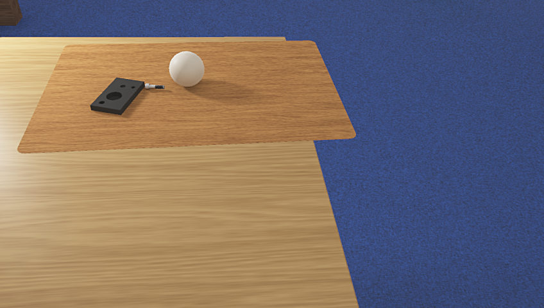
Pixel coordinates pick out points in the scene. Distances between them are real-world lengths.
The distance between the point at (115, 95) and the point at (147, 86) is 6.1cm.
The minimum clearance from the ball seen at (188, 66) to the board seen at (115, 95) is 5.3cm.
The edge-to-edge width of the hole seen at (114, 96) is 2.9cm.
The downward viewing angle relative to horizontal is 39°.
